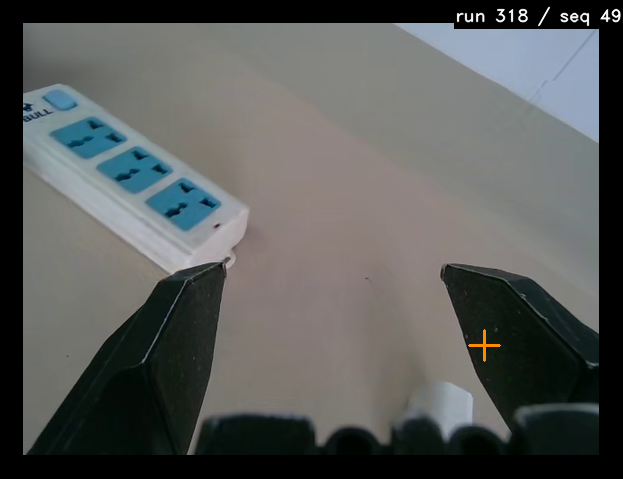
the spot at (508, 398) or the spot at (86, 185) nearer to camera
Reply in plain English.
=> The nearer one is the spot at (508, 398).
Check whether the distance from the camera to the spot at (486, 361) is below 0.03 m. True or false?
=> False.
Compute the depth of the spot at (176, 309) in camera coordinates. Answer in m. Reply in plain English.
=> I'd estimate 0.069 m.
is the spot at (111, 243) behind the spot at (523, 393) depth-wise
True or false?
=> True.
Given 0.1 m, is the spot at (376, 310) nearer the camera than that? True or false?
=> False.
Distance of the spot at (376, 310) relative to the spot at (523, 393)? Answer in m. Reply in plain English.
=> Around 0.190 m.
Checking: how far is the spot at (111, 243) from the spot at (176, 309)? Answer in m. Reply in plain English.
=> I get 0.193 m.
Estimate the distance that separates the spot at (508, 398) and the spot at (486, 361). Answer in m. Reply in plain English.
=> They're about 0.009 m apart.
